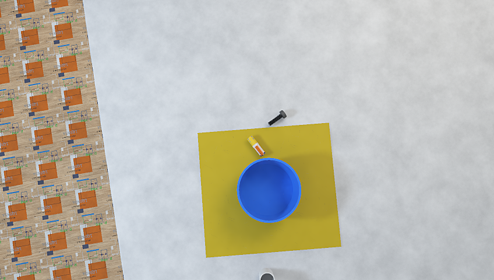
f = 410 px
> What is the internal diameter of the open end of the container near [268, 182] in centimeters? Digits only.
12
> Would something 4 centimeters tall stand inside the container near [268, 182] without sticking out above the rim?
Yes.
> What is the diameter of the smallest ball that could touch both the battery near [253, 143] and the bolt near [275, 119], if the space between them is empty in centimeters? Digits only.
5
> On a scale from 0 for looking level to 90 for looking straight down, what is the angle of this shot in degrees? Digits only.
84
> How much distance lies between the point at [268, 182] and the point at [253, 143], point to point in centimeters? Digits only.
9
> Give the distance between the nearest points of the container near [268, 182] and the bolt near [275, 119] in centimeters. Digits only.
8
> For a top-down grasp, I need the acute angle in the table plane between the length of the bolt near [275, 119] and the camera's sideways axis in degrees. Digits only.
36
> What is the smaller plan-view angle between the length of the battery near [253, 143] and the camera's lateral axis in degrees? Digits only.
52
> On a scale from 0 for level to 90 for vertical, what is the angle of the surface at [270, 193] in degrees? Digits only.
0
